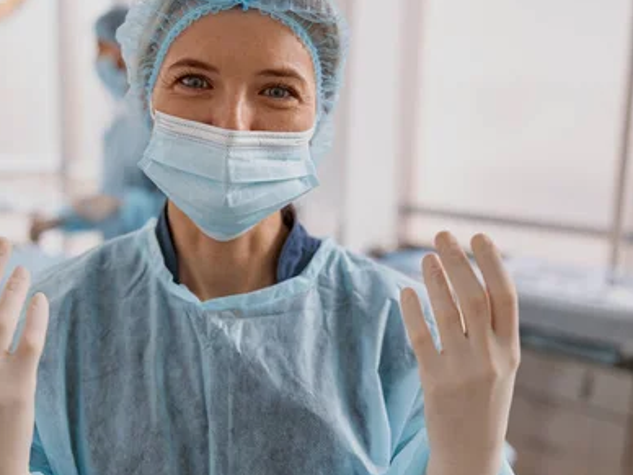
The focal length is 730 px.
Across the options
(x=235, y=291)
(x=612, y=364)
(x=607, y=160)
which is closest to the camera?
(x=235, y=291)

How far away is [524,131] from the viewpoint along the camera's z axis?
127 inches

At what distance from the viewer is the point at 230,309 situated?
86 cm

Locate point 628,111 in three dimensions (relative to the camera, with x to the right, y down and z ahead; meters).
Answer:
(0.89, -0.36, 2.18)

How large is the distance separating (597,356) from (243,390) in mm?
1757

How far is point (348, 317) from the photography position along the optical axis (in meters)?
0.90

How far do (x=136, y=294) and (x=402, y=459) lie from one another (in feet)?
1.21

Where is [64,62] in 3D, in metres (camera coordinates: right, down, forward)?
(-1.35, -0.94, 3.84)

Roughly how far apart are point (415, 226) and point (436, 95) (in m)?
0.64

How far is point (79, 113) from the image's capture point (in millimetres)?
3888

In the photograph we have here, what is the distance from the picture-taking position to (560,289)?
2448mm

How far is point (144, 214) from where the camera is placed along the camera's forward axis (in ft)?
7.96

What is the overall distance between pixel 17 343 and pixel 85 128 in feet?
11.2

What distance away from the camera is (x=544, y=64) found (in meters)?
3.10

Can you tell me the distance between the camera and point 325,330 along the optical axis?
0.89 meters

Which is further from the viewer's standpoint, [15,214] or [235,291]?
[15,214]

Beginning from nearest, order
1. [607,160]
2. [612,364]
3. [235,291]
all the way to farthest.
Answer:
[235,291]
[612,364]
[607,160]

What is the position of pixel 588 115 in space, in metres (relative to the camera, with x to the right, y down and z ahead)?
(1.08, -0.49, 3.02)

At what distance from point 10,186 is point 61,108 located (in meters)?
0.93

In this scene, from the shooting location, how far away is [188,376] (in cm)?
84

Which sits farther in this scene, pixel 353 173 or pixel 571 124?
pixel 571 124

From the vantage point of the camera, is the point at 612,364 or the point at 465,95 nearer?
the point at 612,364

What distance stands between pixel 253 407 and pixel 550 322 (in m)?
1.73
